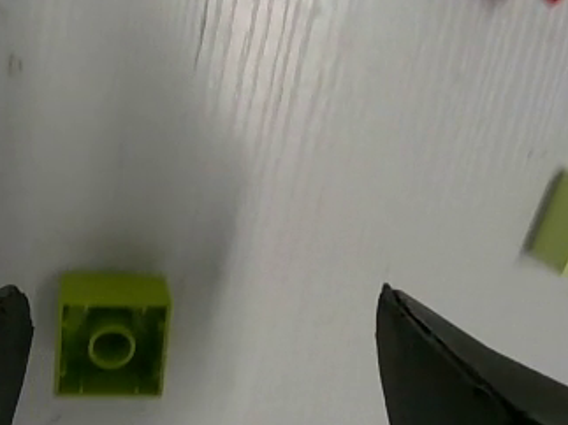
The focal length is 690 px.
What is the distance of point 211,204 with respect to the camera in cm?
21.1

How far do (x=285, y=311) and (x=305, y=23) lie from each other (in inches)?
3.66

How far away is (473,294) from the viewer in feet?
0.815

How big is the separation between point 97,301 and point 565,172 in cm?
16.0

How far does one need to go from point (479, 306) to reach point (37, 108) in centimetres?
16.4

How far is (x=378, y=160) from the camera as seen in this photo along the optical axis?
221mm

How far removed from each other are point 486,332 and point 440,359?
0.160m

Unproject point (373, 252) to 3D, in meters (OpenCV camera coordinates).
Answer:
(0.029, 0.013, 0.232)

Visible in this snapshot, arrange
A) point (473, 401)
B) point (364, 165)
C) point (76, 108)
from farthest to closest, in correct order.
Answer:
point (364, 165) > point (76, 108) > point (473, 401)

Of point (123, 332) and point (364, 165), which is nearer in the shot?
point (123, 332)

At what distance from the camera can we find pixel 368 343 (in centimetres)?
24.4

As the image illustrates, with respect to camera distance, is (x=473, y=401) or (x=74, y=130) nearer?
(x=473, y=401)

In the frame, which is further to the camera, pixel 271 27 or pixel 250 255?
pixel 250 255

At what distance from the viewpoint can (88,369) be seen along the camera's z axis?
0.199 m

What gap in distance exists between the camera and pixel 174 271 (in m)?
0.215

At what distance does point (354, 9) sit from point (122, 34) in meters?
0.067

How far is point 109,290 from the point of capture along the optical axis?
19.8 centimetres

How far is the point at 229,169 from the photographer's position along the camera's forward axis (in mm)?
209

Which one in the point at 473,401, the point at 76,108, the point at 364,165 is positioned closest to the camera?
the point at 473,401

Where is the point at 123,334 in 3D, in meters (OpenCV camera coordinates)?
(-0.047, 0.036, 0.200)

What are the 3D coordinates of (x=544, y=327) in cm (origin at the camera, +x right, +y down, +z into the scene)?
(9.6, 4.3, 26.2)

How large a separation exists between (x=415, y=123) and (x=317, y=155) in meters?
0.033

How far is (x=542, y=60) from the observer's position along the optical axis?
8.82 inches
